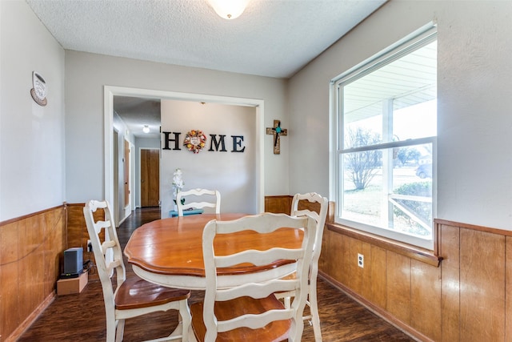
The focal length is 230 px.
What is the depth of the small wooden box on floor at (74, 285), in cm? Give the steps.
Edges: (56, 290), (88, 280)
Real size ~ 32.2 cm
Size in the image = sqrt((88 - 56)**2 + (290 - 280)**2) = 34 px
Depth = focal length * real size / size in the image = 230 * 32.2 / 34 = 217.8 cm
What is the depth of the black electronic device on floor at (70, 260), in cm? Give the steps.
Edges: (72, 247), (72, 277)
Real size ~ 29.6 cm
Size in the image = 277 - 247 = 30 px
Depth = focal length * real size / size in the image = 230 * 29.6 / 30 = 226.9 cm
